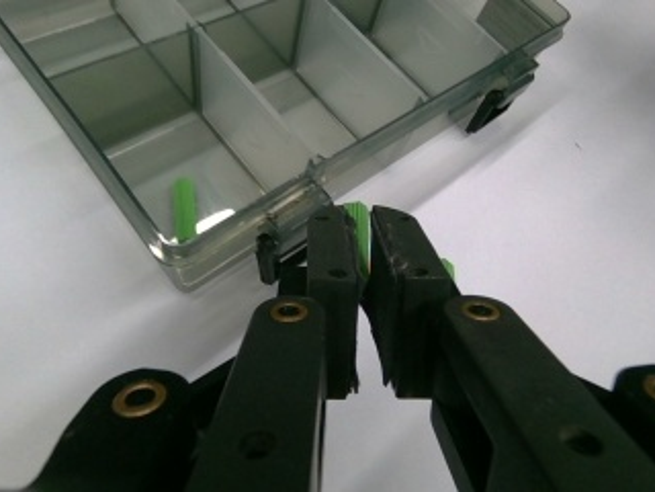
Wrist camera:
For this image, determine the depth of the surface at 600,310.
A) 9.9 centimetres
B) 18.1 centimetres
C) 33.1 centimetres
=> B
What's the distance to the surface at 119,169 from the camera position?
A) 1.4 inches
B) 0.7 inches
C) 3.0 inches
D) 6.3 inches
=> D
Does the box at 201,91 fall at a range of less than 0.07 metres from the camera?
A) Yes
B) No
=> B
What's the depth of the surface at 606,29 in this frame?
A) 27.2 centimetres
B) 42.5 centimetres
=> A
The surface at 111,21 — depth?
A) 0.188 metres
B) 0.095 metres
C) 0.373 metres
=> A
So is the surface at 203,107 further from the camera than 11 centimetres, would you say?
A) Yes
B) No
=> A
